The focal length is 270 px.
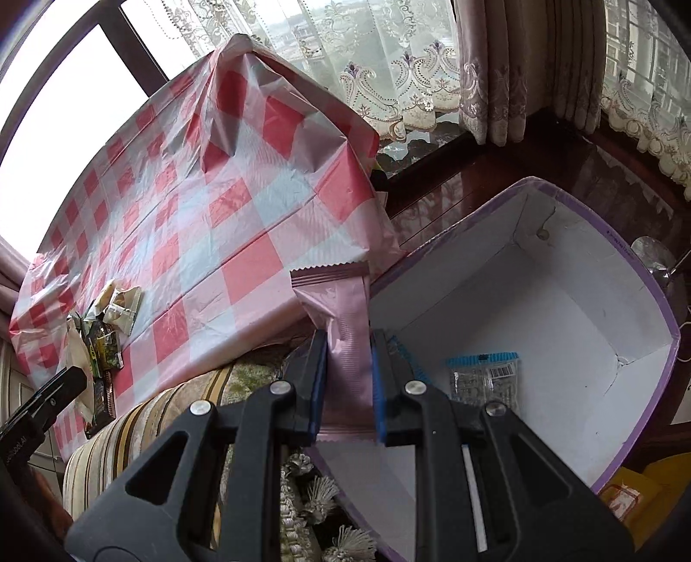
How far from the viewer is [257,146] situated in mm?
276

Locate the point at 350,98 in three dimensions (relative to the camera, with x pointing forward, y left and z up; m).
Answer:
(0.808, -0.004, 0.609)

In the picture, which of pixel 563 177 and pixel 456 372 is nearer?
pixel 456 372

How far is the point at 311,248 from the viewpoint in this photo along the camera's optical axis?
0.206 m

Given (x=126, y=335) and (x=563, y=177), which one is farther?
(x=563, y=177)

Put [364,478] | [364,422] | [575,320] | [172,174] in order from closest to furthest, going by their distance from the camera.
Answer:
[364,422] < [364,478] < [575,320] < [172,174]

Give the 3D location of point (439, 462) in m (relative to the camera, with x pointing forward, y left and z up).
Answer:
(0.048, -0.021, -0.045)

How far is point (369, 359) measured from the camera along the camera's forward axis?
105 millimetres

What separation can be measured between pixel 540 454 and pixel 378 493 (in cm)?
20.9

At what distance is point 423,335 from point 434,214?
79.0 centimetres

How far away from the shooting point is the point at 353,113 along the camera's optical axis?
36.3 cm

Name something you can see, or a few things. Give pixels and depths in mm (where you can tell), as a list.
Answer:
- dark wooden ledge (467, 182): 991 mm
- pink wrapped bar (343, 329): 113 mm
- small blue-edged packet (484, 381): 225 mm
- yellow packet (635, 493)

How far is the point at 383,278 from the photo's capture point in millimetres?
206

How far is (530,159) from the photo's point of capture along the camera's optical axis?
0.945 meters

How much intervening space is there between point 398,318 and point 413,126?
3.039 feet

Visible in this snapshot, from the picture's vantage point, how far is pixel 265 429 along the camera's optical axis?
0.061 meters

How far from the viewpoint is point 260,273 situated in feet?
0.692

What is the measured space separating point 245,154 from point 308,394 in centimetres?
30.5
